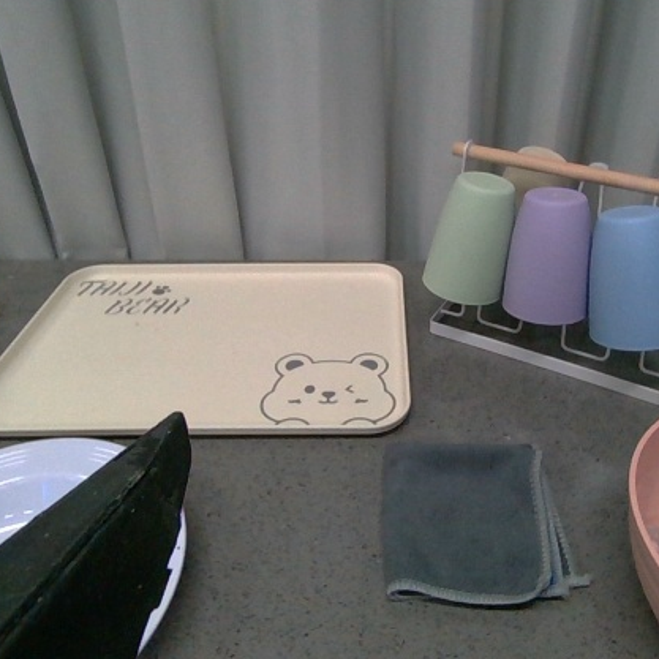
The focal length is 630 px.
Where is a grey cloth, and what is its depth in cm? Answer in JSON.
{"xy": [470, 520], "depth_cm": 43.3}
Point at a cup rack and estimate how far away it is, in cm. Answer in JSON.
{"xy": [564, 350], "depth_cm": 60.4}
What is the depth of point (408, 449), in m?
0.493
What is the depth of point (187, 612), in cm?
38.2
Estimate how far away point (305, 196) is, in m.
0.733
